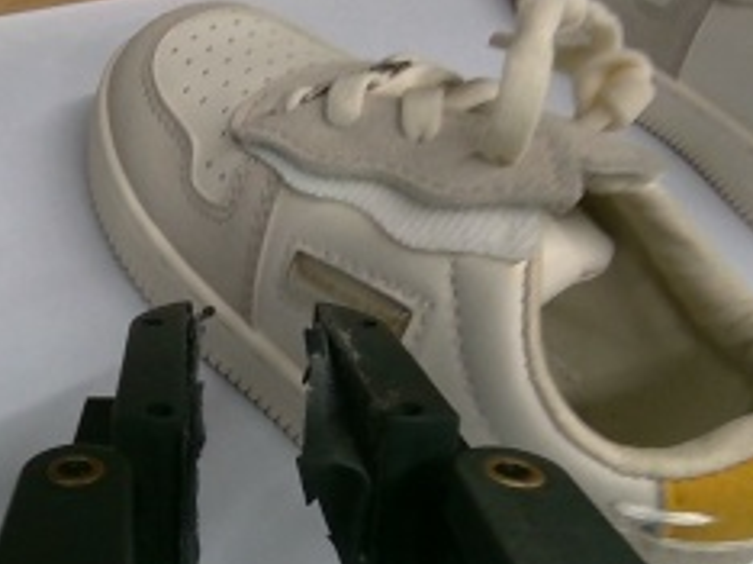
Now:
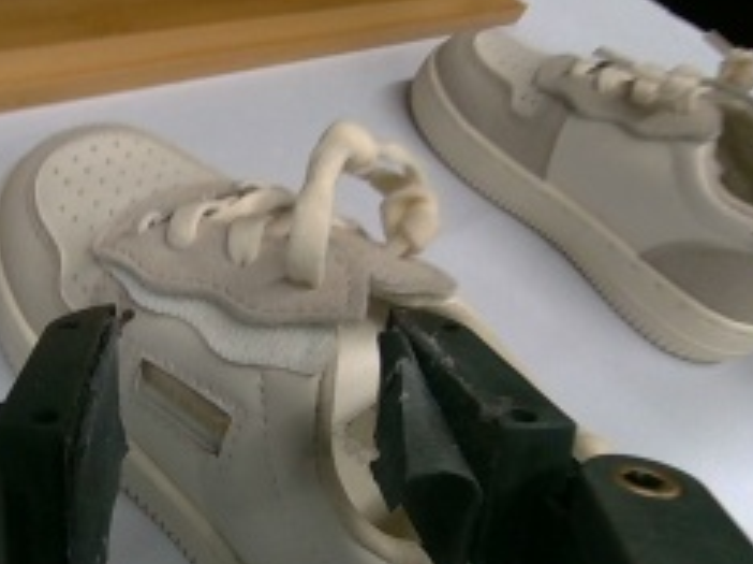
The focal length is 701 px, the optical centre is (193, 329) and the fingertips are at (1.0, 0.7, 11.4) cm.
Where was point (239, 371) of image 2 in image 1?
[424, 259]
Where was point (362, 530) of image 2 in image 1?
[580, 434]
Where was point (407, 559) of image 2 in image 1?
[636, 467]
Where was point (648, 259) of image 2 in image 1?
out of view
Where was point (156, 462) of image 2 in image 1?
[296, 361]
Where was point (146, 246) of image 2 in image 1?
[300, 124]
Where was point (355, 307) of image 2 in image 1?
[569, 184]
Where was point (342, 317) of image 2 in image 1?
[553, 196]
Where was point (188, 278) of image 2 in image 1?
[355, 158]
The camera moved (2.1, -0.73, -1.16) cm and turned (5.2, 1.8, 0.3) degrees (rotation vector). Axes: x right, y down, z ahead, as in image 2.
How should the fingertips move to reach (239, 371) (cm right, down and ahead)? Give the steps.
Match in image 1: (424, 259)
Lens distortion: small
Corrected for the turn = (424, 259) rotated by (-5.2, -1.8, -0.3) degrees = (399, 322)
Disparity in x = 399 - 239 = 160 px
Pixels from centre = 399 - 193 = 206 px
Depth = (focal length * move right - pixels from centre * move ahead) / disparity = (701 * 2.1 - 206 * (-1.16)) / 160 = (1472.1 - (-238.96)) / 160 = 1711.06 / 160 = 10.7 cm
Right of the camera = (x - centre x) * depth / focal length = (239 - 193) * 10.7 / 701 = 0.7 cm
Down from the camera = (y - centre y) * depth / focal length = (371 - 329) * 10.7 / 701 = 0.6 cm
Offset = (right, down, depth) - fingertips = (0.7, 0.6, 10.7) - (1.0, 0.7, 11.4) = (-0.3, -0.1, -0.7) cm
Between the fingers? yes
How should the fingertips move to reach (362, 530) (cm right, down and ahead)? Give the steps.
Match in image 1: (580, 434)
Lens distortion: small
Corrected for the turn = (580, 434) rotated by (-5.2, -1.8, -0.3) degrees = (559, 496)
Disparity in x = 559 - 362 = 197 px
Pixels from centre = 559 - 193 = 366 px
Depth = (focal length * move right - pixels from centre * move ahead) / disparity = (701 * 2.1 - 366 * (-1.16)) / 197 = (1472.1 - (-424.56)) / 197 = 1896.66 / 197 = 9.6 cm
Right of the camera = (x - centre x) * depth / focal length = (362 - 193) * 9.6 / 701 = 2.3 cm
Down from the camera = (y - centre y) * depth / focal length = (530 - 329) * 9.6 / 701 = 2.8 cm
Offset = (right, down, depth) - fingertips = (2.3, 2.8, 9.6) - (1.0, 0.7, 11.4) = (1.3, 2.1, -1.8) cm
Between the fingers? maybe
